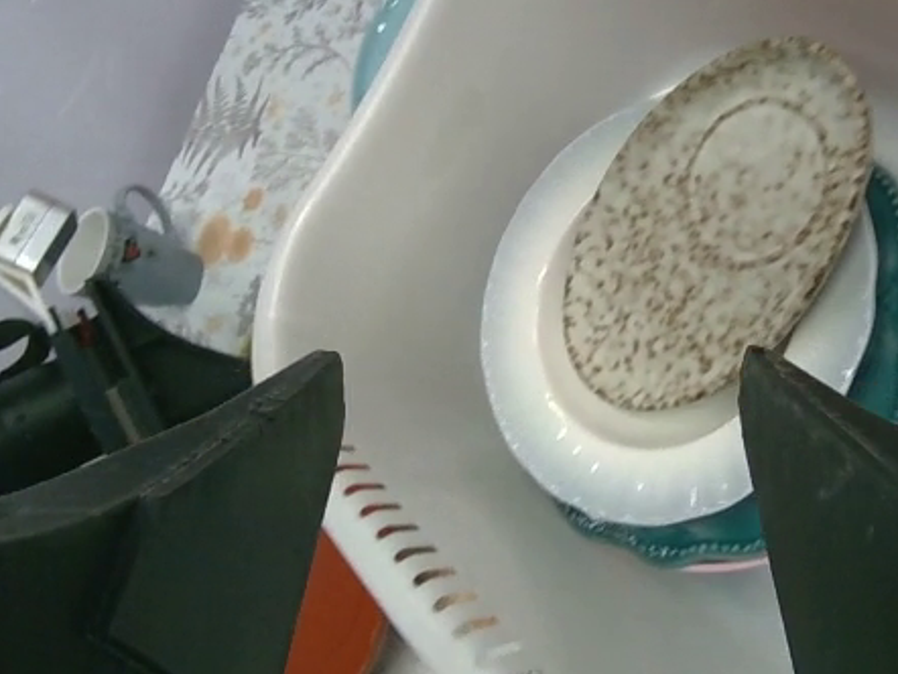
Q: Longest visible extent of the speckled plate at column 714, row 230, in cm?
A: My estimate is 16.6 cm.
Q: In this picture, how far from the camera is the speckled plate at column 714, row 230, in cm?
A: It's roughly 32.1 cm from the lens.
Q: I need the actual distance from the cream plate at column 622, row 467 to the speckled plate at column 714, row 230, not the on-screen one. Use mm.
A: 101 mm or so.
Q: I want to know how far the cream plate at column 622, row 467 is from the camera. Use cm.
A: Depth: 31.6 cm.
